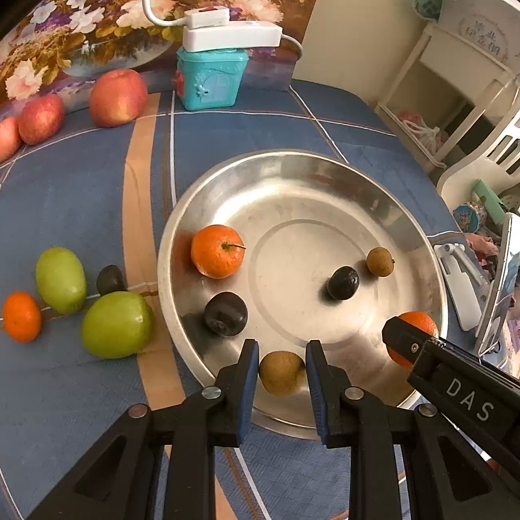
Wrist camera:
What does the orange @ [218, 248] measure across?

3.6 centimetres

Depth estimate for the teal box, please.

20.8 centimetres

Please report the distance between the lens and the orange @ [218, 248].

15.1 centimetres

